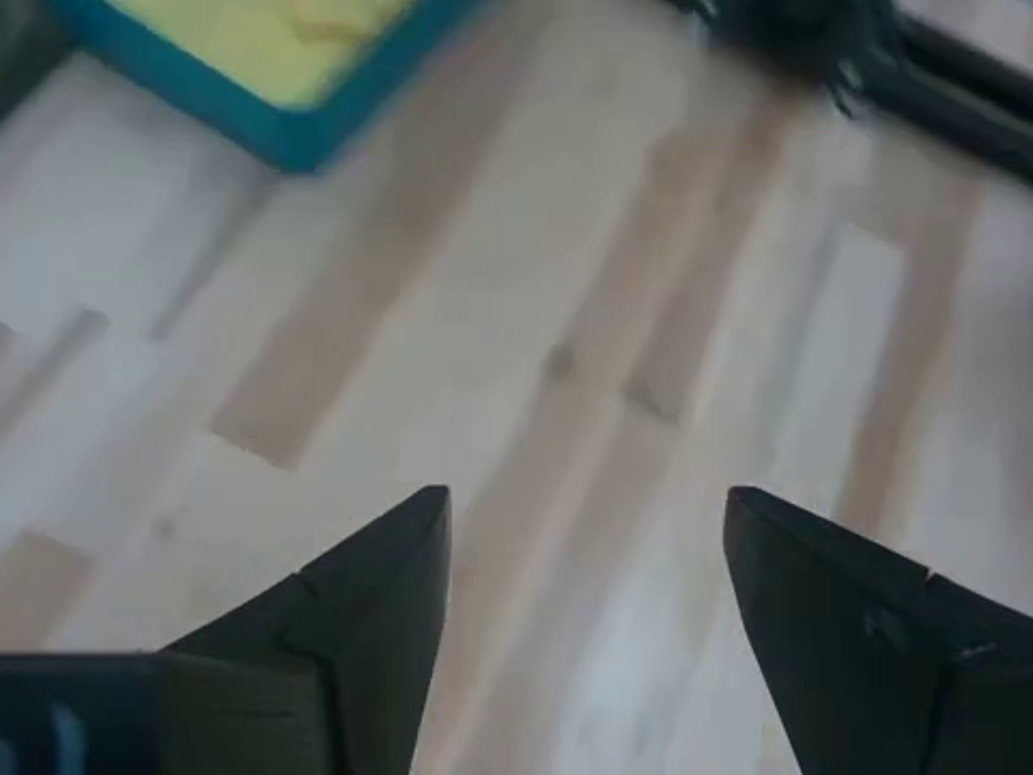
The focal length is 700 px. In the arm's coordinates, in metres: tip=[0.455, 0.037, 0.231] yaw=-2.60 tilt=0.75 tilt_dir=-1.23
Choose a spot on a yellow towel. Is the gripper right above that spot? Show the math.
Yellow towel: at (285, 44)
Spot straight below the gripper: (456, 613)
Gap right in the image ≈ -0.115 m
Gap up in the image ≈ 0.323 m
Image right, in the arm's axes = (cos(yaw), sin(yaw)) = (cos(-2.60), sin(-2.60)) = (-0.857, -0.516)
Image up, in the arm's axes = (-sin(yaw), cos(yaw)) = (0.516, -0.857)
Move = gap right × image right + gap up × image up = -0.115 × (-0.857, -0.516) + 0.323 × (0.516, -0.857) = (0.265, -0.217) m
New position = tip + move = (0.455, 0.037) + (0.265, -0.217) = (0.720, -0.180) m
Distance to move = √(0.265² + (-0.217)²) = 0.343 m
Lined up (within 0.02 m)? 0.343 ≥ 0.02, so no
